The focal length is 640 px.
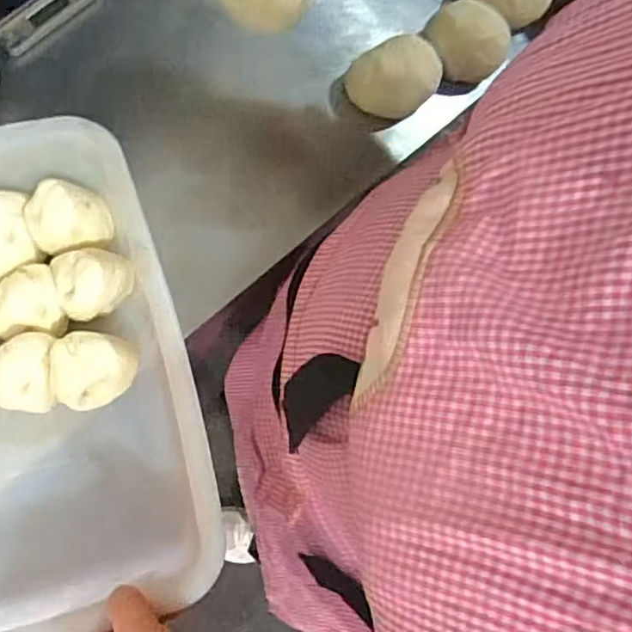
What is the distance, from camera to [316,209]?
58.5 cm

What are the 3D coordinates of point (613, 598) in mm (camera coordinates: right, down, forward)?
(81, 81, 197)

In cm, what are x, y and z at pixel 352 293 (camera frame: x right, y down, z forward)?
(1.8, -1.2, 43.0)

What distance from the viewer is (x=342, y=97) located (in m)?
0.602

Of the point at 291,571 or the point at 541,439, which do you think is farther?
the point at 291,571

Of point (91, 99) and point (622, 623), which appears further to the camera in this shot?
point (91, 99)

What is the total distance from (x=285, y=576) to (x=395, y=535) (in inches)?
16.31

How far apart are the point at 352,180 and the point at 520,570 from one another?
0.434m

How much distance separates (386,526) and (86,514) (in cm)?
29.1

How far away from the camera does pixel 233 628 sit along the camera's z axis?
1.181m

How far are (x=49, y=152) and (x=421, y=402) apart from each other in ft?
1.099

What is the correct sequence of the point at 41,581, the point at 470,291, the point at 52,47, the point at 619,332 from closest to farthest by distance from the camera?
1. the point at 619,332
2. the point at 470,291
3. the point at 41,581
4. the point at 52,47

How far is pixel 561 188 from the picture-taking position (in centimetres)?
25.7

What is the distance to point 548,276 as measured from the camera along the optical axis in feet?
0.817

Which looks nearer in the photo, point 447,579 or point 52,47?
point 447,579

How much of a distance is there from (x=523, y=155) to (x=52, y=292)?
1.080 ft

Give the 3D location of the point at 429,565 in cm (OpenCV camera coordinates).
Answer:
(3.8, 9.1, 23.8)

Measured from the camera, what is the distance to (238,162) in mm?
590

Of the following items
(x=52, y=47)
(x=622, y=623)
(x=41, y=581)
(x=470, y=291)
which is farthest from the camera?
(x=52, y=47)

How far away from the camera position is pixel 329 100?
0.607 m

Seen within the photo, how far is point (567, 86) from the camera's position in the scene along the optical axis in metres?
0.276

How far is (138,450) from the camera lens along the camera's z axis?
0.477 m

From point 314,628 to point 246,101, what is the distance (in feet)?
1.638
